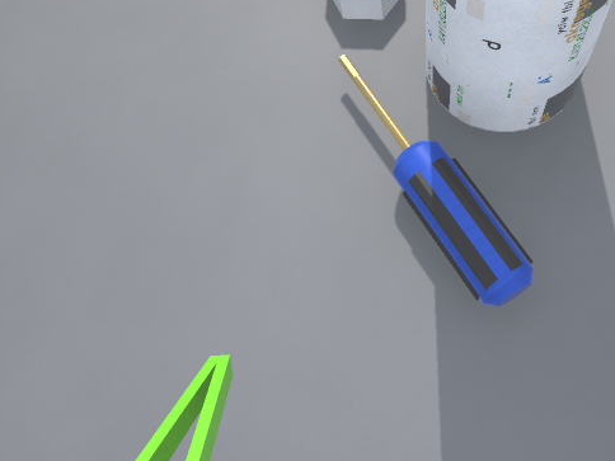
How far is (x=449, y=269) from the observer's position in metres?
0.197

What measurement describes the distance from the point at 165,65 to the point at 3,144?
6.4cm

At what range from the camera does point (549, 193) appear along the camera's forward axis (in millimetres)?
199

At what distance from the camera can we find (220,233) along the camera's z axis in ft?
0.706

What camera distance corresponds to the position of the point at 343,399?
0.623 feet

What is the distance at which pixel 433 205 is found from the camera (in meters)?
0.186

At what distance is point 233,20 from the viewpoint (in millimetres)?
243

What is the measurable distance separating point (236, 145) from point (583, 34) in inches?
4.67

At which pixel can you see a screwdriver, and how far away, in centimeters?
[455,212], 18.3 centimeters

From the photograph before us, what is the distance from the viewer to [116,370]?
20.6 centimetres

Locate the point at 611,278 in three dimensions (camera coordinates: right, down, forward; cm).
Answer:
(9.4, 1.5, 18.7)

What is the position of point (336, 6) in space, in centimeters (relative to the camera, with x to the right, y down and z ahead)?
(1.1, -8.4, 23.8)

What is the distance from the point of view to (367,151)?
0.707 feet
